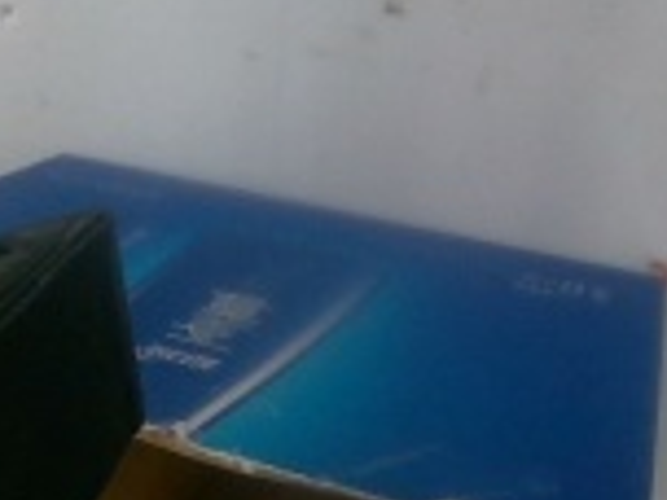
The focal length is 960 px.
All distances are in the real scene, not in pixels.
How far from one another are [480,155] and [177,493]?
158mm

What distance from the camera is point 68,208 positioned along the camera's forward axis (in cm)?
34.7

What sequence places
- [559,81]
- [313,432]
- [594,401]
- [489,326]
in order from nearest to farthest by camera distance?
[313,432]
[594,401]
[489,326]
[559,81]

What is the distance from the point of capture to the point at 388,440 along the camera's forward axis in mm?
235

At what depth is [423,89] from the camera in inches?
13.57

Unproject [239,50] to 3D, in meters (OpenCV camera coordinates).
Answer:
(-0.033, -0.075, 0.363)

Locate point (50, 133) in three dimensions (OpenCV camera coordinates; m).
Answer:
(-0.110, -0.047, 0.403)

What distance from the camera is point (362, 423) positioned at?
24.1cm

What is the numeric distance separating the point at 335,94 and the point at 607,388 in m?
0.153

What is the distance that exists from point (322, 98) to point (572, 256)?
110mm

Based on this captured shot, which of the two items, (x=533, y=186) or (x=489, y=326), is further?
(x=533, y=186)

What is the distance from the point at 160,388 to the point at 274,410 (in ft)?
0.093

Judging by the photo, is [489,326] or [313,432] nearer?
[313,432]

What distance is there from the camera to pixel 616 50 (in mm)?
316

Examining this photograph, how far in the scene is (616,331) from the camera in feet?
0.978

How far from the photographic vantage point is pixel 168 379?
9.87 inches

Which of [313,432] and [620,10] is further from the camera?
[620,10]

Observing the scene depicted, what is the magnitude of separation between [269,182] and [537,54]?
0.116m

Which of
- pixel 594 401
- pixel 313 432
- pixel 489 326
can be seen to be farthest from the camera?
pixel 489 326

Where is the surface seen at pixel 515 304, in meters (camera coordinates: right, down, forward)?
(0.061, 0.018, 0.310)

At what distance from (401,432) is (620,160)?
147mm

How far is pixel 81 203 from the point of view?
0.354m

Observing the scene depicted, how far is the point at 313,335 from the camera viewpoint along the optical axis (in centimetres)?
27.9
